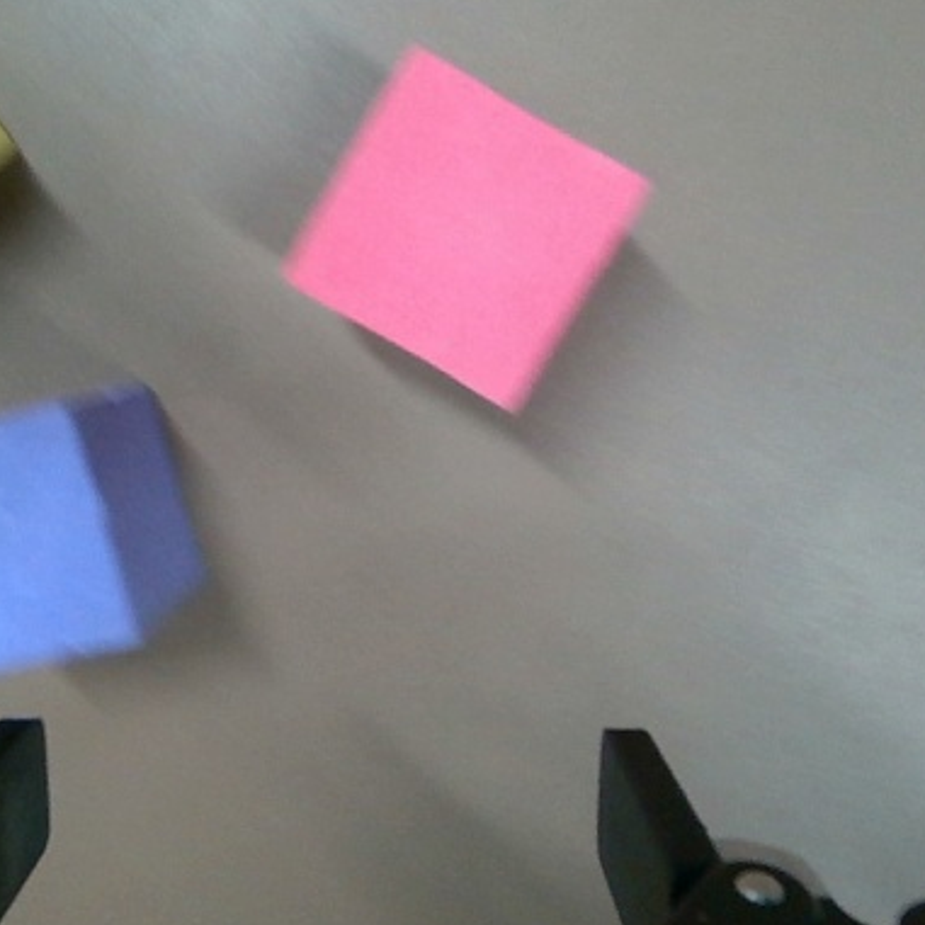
fingertip offset to the purple block (inches)	left: 2.9, then up: 1.2, then forward: 2.5
